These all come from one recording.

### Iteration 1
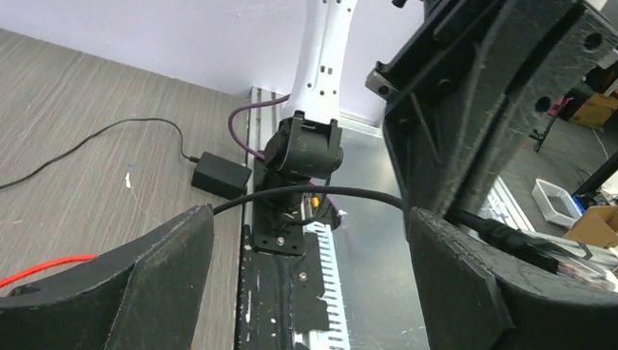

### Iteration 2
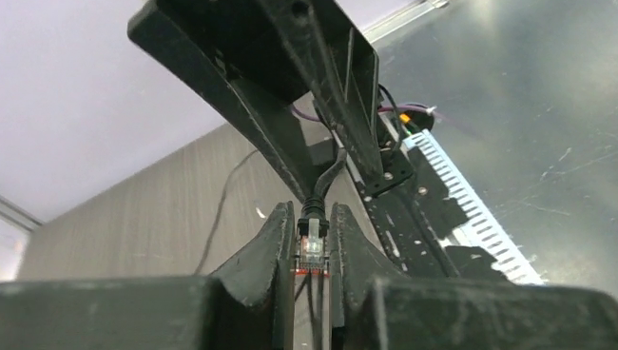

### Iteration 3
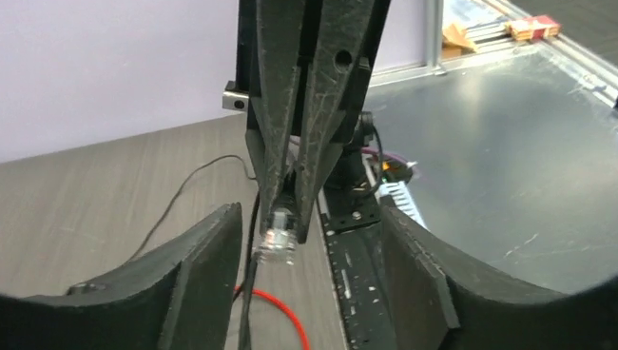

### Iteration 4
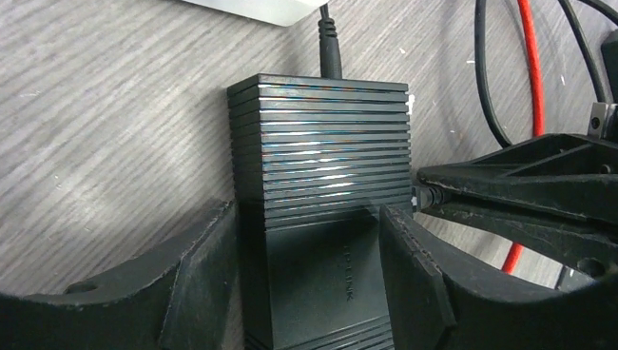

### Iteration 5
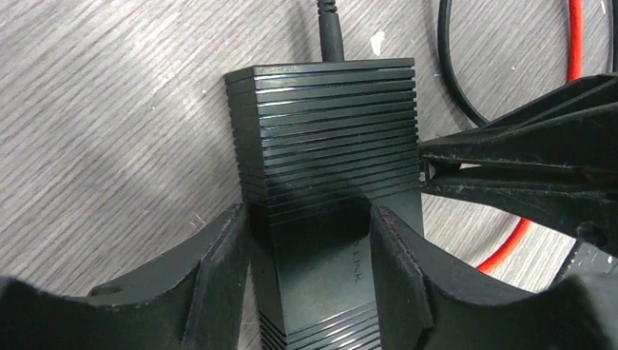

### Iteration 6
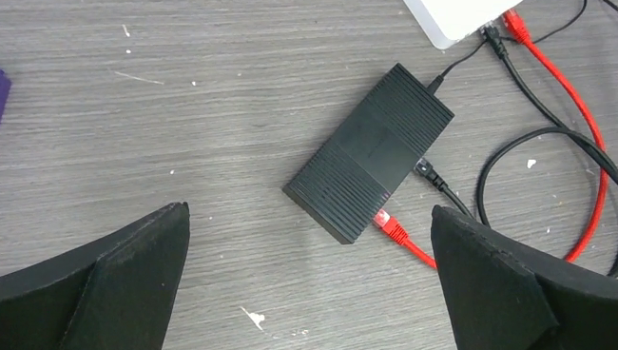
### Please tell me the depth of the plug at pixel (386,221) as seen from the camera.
The plug at pixel (386,221) sits 32.2cm from the camera.

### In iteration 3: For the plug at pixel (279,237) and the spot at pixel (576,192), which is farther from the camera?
For the plug at pixel (279,237) versus the spot at pixel (576,192), the deeper object is the spot at pixel (576,192).

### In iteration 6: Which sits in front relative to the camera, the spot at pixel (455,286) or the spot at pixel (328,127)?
Comparing the spot at pixel (455,286) and the spot at pixel (328,127), the smaller distance from the camera belongs to the spot at pixel (455,286).

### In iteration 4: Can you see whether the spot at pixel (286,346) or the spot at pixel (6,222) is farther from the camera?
Looking at the spot at pixel (286,346) and the spot at pixel (6,222), the one further back is the spot at pixel (286,346).

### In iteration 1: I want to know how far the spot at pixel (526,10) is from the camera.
In camera coordinates, the spot at pixel (526,10) has a depth of 16.2cm.

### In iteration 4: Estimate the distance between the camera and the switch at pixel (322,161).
The range from the camera to the switch at pixel (322,161) is 14.1cm.

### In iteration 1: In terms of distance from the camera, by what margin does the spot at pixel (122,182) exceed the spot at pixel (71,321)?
Along the optical axis, the spot at pixel (122,182) lies beyond the spot at pixel (71,321) by 46.4cm.

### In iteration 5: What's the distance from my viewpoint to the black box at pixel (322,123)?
The camera sees the black box at pixel (322,123) at a depth of 13.7cm.

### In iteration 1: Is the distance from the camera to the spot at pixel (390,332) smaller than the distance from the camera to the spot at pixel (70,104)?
yes

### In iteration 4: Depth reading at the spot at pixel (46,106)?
Measured from the camera, the spot at pixel (46,106) is 12.0cm away.

